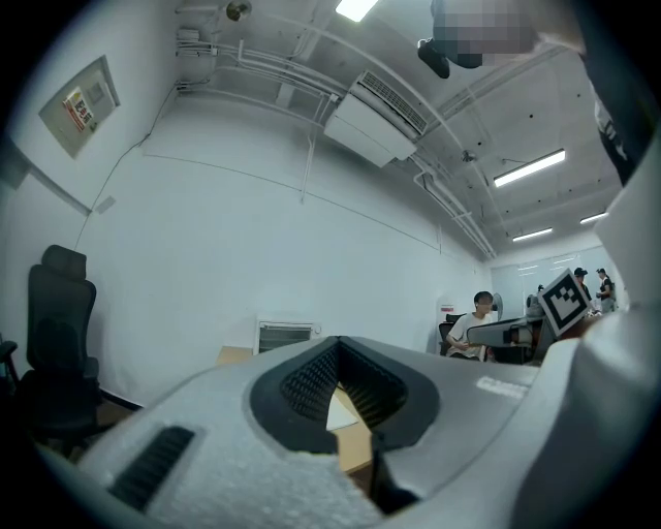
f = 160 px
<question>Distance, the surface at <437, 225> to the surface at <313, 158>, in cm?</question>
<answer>263.5 centimeters</answer>
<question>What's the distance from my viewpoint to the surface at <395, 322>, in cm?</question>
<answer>170.2 centimeters</answer>
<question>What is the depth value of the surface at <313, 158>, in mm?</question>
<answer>1528 millimeters</answer>
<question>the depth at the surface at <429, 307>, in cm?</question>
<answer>212.0 centimeters</answer>
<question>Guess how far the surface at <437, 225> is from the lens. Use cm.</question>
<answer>275.0 centimeters</answer>
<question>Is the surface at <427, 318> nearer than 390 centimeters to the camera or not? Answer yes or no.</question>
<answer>yes</answer>
